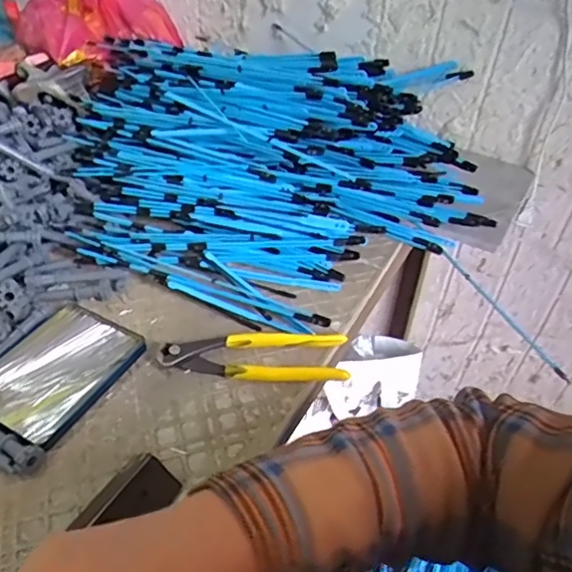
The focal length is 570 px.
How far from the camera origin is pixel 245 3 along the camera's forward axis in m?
0.81

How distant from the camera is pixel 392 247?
0.62 m

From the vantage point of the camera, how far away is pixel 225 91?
0.65 m

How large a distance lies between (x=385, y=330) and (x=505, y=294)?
9.15 inches

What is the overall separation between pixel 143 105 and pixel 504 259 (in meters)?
0.54

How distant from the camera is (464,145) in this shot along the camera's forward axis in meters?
0.74

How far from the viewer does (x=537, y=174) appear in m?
0.72

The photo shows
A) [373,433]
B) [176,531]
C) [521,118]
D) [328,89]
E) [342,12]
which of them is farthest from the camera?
[342,12]

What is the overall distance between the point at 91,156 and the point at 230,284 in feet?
0.84

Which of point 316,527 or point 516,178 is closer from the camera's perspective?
point 316,527

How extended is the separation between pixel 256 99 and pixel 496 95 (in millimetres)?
280

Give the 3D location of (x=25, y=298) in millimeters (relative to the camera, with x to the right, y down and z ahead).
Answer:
(-242, 12, 527)

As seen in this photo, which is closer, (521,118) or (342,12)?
(521,118)

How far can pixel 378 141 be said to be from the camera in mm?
664

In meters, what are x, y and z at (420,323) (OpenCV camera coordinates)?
(0.232, 0.065, 0.982)

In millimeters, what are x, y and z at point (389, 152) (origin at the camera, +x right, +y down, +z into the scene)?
(119, -153, 653)

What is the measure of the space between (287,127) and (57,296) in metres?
0.30

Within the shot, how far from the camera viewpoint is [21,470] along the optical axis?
42.1cm

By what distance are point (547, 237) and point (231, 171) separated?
1.440 feet

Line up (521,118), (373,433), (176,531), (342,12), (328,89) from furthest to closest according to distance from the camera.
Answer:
(342,12) → (521,118) → (328,89) → (373,433) → (176,531)

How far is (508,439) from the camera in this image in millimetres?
310

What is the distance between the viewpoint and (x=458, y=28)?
664mm
